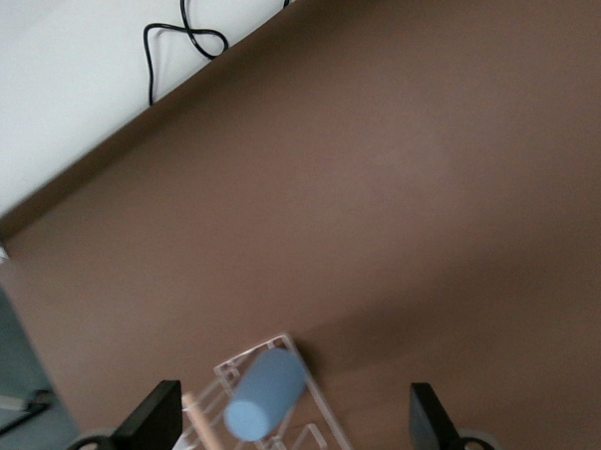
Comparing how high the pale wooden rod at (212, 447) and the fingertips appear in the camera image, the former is lower.
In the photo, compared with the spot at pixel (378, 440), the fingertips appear higher.
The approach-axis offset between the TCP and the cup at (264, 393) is 29 cm.
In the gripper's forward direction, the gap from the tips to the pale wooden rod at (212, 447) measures 25 cm.
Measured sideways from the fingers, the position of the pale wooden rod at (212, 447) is 11 cm left.
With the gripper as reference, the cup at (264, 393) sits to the left.
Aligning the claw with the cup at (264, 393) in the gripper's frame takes 6 cm left and 14 cm down.
